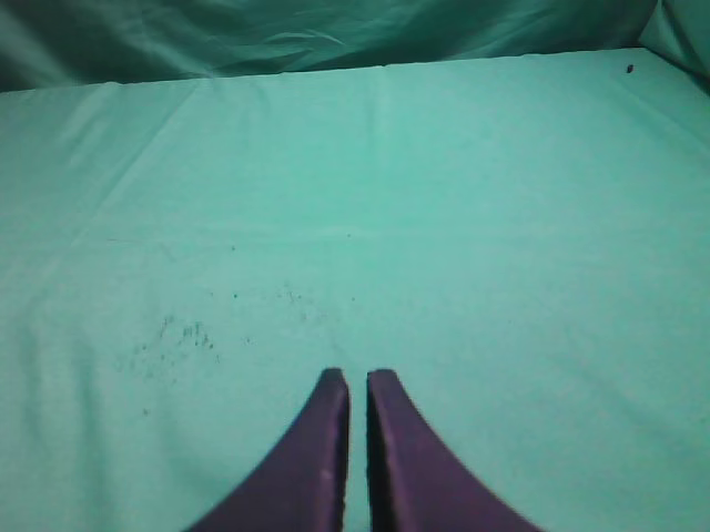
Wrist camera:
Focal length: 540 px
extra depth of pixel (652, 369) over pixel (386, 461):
19 cm
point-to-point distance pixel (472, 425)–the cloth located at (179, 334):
18 cm
